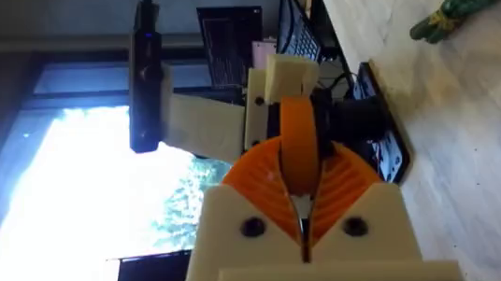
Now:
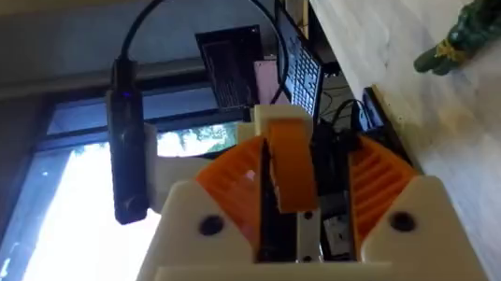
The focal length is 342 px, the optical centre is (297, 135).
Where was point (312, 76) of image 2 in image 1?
[311, 56]
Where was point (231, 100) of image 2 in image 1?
[225, 78]
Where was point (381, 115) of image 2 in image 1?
[374, 86]
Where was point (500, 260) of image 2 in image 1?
[463, 205]
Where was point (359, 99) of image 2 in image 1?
[355, 72]
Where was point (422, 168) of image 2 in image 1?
[405, 133]
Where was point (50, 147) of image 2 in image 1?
[36, 107]
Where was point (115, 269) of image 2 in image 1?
[92, 234]
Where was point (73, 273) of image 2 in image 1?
[49, 234]
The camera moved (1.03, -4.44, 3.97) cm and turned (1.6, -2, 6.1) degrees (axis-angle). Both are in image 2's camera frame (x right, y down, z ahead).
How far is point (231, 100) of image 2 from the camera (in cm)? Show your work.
Same point in image 1: (225, 78)
Lens distortion: small
Corrected for the turn = (225, 78) rotated by (-1.6, 2, -6.1) degrees = (233, 95)
Shift in y = 95 - 100 = -5 px, too small to triangulate
Estimated depth: about 286.4 cm
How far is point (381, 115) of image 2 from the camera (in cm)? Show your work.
Same point in image 1: (374, 86)
Lens distortion: small
Corrected for the turn = (374, 86) rotated by (-1.6, 2, -6.1) degrees = (381, 87)
Shift in y = 87 - 115 = -28 px
Pixels from centre = 87 - 135 = -48 px
Depth = (focal length * move down - pixels from centre * move ahead) / shift = (342 * (-4.44) - (-48) * 3.97) / (-28) = (-1518.48 - (-190.56)) / (-28) = -1327.92 / (-28) = 47.4 cm
